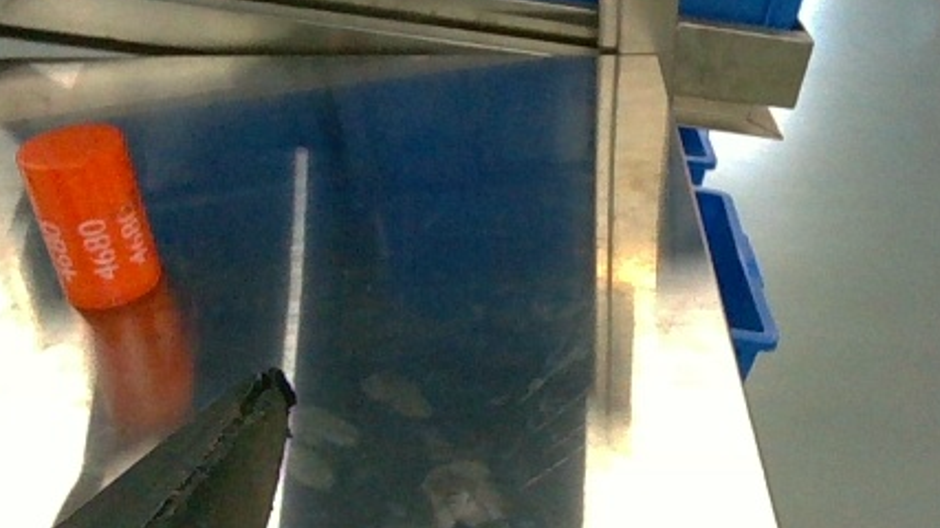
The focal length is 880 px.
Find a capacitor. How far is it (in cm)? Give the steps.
Location: (89, 216)
Edge pixels: (63, 127), (122, 305)
Span in pixels = √((122 - 63)² + (305 - 127)²) = 188 px
Actual span ≈ 9.2 cm
Depth = focal length · actual span / span in pixels = 880 · 9.2 / 188 = 43.1 cm
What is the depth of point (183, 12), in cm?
73.9
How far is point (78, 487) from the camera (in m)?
0.347
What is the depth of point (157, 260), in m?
0.464
